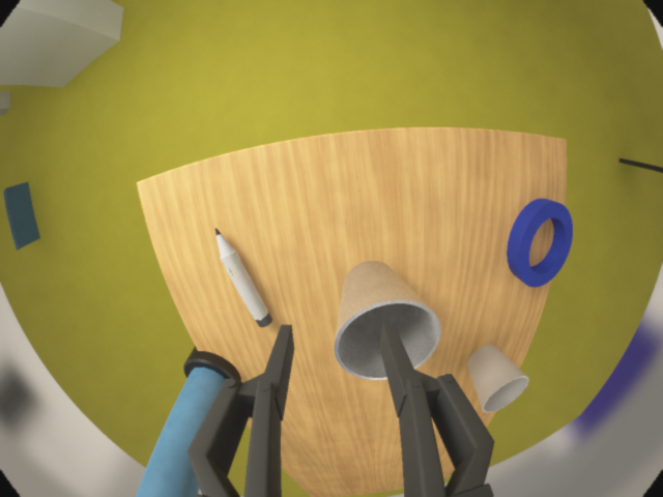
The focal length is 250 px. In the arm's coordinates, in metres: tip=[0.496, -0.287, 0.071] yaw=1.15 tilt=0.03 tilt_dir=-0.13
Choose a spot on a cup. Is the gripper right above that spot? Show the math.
Cup: pixel (367, 328)
Spot straight below the gripper: (332, 255)
Offset right in the picture ≈ 0.033 m
Offset up in the picture ≈ -0.065 m
Picture right, in the arm's axes = (cos(yaw), sin(yaw)) = (cos(1.15), sin(1.15)) = (0.408, 0.913)
Picture up, in the arm's axes = (-sin(yaw), cos(yaw)) = (-0.913, 0.408)
Move = offset right × picture right + offset up × picture up = 0.033 × (0.408, 0.913) + (-0.065) × (-0.913, 0.408) = (0.073, 0.004) m
Target = tip + move = (0.496, -0.287) + (0.073, 0.004) = (0.569, -0.283) m
Distance to move = √(0.073² + 0.004²) = 0.073 m
Lined up (within 0.02 m)? 0.073 ≥ 0.02, so no
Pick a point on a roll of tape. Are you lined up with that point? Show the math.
Roll of tape: pixel (525, 235)
Spot straight below the gripper: (332, 255)
Offset right in the picture ≈ 0.219 m
Offset up in the picture ≈ 0.031 m
Picture right, in the arm's axes = (cos(yaw), sin(yaw)) = (cos(1.15), sin(1.15)) = (0.408, 0.913)
Picture up, in the arm's axes = (-sin(yaw), cos(yaw)) = (-0.913, 0.408)
Move = offset right × picture right + offset up × picture up = 0.219 × (0.408, 0.913) + 0.031 × (-0.913, 0.408) = (0.061, 0.213) m
Target = tip + move = (0.496, -0.287) + (0.061, 0.213) = (0.557, -0.074) m
Distance to move = √(0.061² + 0.213²) = 0.222 m
Lined up (within 0.02 m)? 0.222 ≥ 0.02, so no
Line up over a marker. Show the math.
Marker: pixel (242, 282)
Spot straight below the gripper: (332, 255)
Offset right in the picture ≈ -0.092 m
Offset up in the picture ≈ -0.022 m
Picture right, in the arm's axes = (cos(yaw), sin(yaw)) = (cos(1.15), sin(1.15)) = (0.408, 0.913)
Picture up, in the arm's axes = (-sin(yaw), cos(yaw)) = (-0.913, 0.408)
Move = offset right × picture right + offset up × picture up = -0.092 × (0.408, 0.913) + (-0.022) × (-0.913, 0.408) = (-0.017, -0.093) m
Target = tip + move = (0.496, -0.287) + (-0.017, -0.093) = (0.479, -0.380) m
Distance to move = √((-0.017)² + (-0.093)²) = 0.095 m
Already lined up (within 0.02 m)? 0.095 ≥ 0.02, so no
